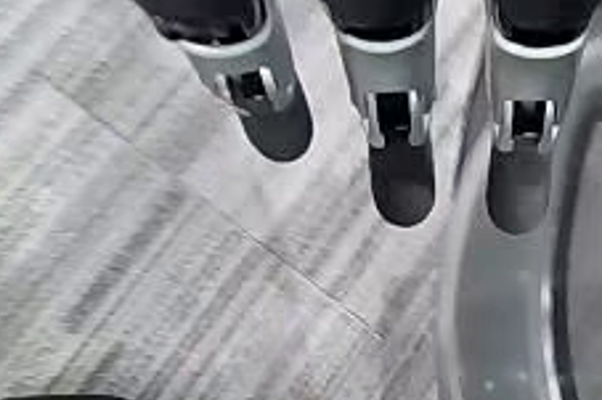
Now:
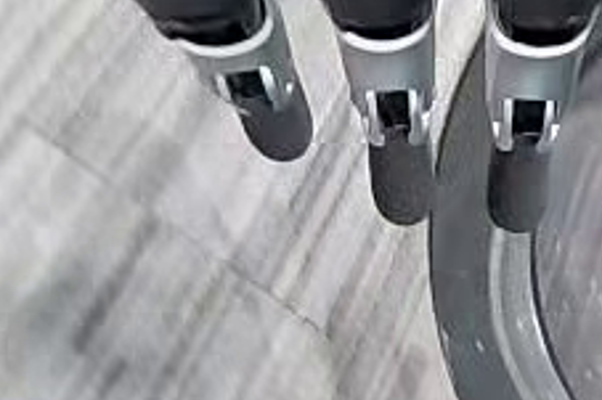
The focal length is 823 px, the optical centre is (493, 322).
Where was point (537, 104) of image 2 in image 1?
on the gripper
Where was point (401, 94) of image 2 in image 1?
on the gripper
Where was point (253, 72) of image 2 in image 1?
on the gripper
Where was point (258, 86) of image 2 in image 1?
on the gripper
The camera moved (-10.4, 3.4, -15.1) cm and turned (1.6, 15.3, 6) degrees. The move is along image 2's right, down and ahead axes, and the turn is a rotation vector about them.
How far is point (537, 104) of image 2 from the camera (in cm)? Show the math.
In image 1: it moves with the camera, so can't triangulate
Depth ~ 14.0 cm
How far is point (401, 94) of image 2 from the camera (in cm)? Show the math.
In image 1: it moves with the camera, so can't triangulate
Depth ~ 14.7 cm
